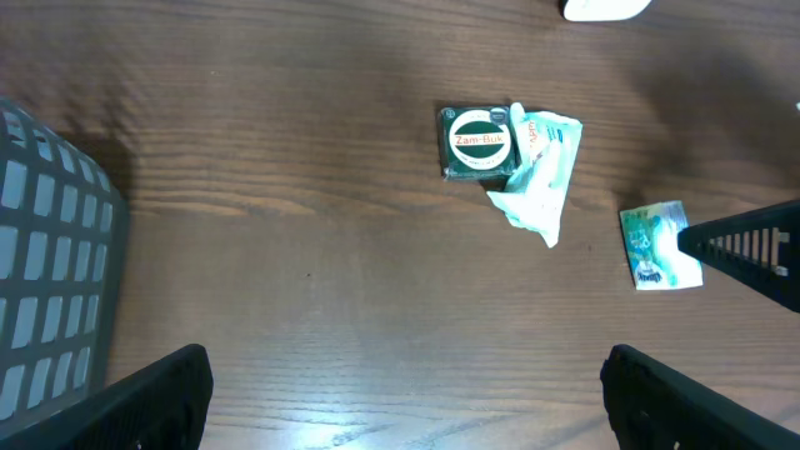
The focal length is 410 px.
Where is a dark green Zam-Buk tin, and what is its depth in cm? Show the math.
Pixel: (479, 150)
Edge pixels: (440, 144), (512, 142)
Span in pixels = √((512 − 440)² + (144 − 142)²) = 72 px
True span ≈ 6.5 cm
Distance = focal length × true span / span in pixels = 410 × 6.5 / 72 = 37.0 cm
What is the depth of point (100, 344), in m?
0.318
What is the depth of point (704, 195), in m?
0.403
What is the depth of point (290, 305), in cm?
34.9
